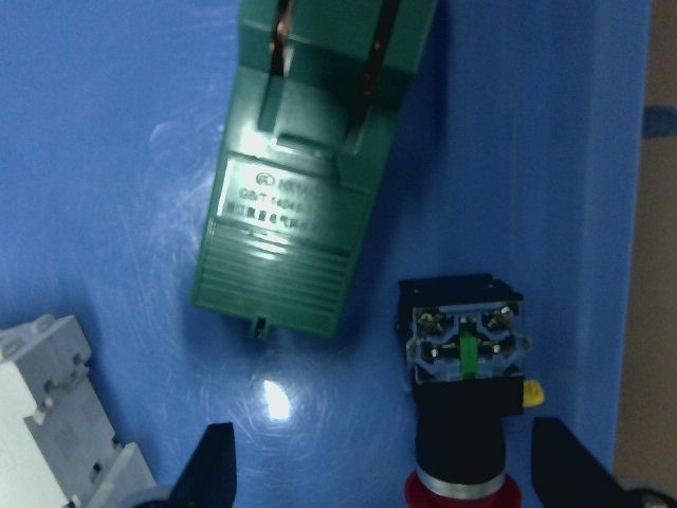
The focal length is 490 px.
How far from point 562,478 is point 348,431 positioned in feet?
0.260

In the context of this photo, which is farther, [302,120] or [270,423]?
[270,423]

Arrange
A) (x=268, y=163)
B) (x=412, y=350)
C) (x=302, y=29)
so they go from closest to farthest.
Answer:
(x=302, y=29), (x=268, y=163), (x=412, y=350)

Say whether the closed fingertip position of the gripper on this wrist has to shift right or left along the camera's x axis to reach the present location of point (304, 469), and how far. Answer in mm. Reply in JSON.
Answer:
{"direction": "left", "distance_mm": 27}

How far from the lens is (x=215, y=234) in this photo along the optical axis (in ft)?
0.432

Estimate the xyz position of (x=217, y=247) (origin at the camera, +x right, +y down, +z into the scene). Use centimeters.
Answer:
(-3.4, -0.2, 13.3)

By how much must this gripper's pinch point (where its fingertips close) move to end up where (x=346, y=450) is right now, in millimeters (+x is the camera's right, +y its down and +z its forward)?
(-10, 16, 25)

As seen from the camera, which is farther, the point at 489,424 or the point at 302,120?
the point at 489,424

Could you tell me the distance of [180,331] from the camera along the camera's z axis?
6.69 inches

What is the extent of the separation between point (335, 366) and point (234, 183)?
81mm

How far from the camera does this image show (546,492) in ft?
0.452

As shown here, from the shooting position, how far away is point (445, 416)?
15.4cm

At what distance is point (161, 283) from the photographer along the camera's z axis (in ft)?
0.541

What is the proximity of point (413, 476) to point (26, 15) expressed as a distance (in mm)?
195

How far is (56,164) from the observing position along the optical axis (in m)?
0.154

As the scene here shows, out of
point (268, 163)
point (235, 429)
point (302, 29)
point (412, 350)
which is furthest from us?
point (235, 429)

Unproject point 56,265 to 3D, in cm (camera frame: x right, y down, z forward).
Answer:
(-9.4, 0.3, 16.2)

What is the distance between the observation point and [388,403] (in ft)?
0.596

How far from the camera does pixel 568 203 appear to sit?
14.4cm

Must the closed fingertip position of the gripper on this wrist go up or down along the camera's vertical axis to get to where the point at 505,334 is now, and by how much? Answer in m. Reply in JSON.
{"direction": "up", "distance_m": 0.034}

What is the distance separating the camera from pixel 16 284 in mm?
163

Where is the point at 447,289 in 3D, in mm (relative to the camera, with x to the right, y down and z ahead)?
(34, 11, 156)

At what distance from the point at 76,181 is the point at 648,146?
0.187m

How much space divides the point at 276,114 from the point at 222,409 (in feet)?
0.361

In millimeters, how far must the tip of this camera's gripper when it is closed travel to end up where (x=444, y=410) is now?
23

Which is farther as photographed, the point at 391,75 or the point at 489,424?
the point at 489,424
